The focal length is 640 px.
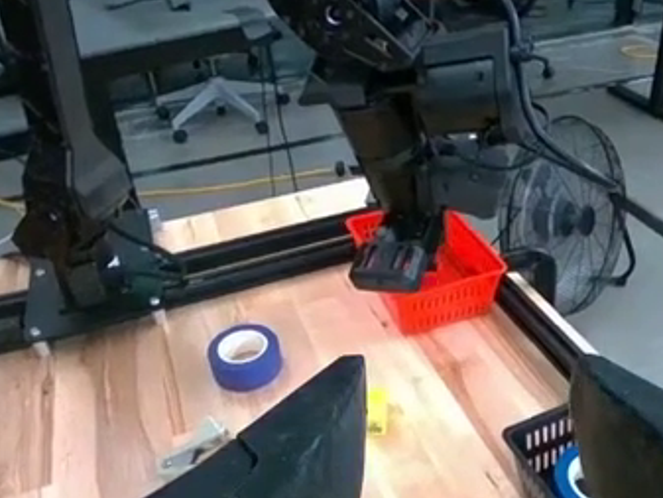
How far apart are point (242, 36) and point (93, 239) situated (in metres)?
0.614

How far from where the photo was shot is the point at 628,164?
106.13 inches

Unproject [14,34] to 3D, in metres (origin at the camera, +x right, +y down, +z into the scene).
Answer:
(-0.235, -0.161, 0.515)

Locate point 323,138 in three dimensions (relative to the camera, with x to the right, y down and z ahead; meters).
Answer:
(-0.027, -0.540, 3.180)

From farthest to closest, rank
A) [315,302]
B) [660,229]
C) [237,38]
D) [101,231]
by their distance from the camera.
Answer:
[660,229]
[237,38]
[315,302]
[101,231]

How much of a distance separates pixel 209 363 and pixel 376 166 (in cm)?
23.5

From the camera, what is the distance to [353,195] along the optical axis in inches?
32.52

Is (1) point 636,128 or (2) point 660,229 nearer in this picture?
(2) point 660,229

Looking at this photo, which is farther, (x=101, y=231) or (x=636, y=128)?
(x=636, y=128)

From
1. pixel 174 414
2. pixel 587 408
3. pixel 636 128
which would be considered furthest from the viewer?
pixel 636 128

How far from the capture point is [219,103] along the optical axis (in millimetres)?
3586

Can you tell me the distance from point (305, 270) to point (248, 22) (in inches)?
22.97

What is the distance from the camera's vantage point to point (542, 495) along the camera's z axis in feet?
1.299

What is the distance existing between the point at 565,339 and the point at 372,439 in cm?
19.4

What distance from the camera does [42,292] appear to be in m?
0.675

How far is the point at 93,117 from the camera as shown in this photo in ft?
3.361

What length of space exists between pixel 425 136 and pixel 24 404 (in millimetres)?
413

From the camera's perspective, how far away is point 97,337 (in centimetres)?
64.7

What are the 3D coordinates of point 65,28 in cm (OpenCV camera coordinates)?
(-20.5, -17.2, 53.1)

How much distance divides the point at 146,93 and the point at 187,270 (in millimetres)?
3248

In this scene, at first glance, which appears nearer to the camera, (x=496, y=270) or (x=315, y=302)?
(x=496, y=270)

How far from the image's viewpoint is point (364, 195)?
0.826 meters

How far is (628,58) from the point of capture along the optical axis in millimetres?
3875
